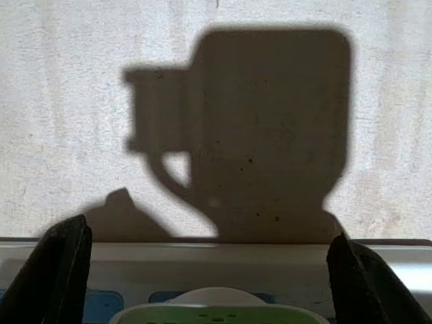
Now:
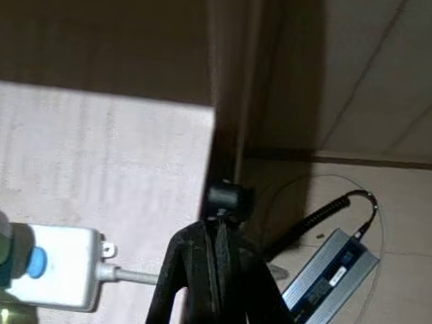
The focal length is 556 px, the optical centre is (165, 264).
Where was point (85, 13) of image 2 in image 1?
out of view
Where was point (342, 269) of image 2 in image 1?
out of view
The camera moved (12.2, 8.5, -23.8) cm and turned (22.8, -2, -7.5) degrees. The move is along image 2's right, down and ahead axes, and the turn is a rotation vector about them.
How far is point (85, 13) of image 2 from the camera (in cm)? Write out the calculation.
Match in image 1: out of view, so can't triangulate
Depth by eye ≈ 41.7 cm
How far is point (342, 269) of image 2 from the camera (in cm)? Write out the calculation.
Match in image 1: out of view, so can't triangulate
Depth by eye ≈ 110.8 cm
